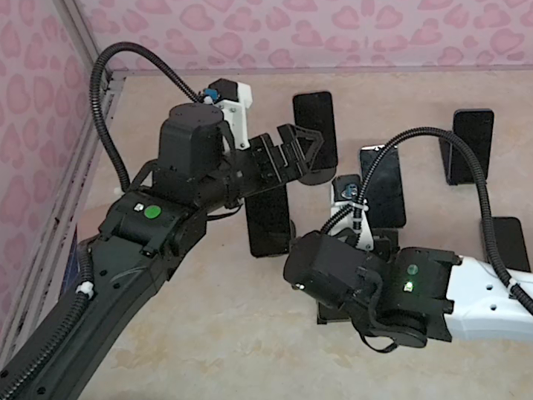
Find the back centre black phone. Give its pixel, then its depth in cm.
(314, 109), 97.2 cm
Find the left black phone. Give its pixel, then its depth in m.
(267, 216), 0.909 m
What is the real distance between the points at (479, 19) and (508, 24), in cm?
6.4
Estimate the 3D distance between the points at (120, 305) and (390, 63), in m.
0.883
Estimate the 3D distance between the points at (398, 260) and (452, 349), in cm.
38.8
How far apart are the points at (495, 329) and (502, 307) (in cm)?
2.8
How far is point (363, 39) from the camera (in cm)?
120.2
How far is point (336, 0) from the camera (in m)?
1.124
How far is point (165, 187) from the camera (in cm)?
57.3
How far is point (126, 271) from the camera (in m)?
0.491
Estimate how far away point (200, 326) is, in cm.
87.6
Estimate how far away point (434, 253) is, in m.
0.539
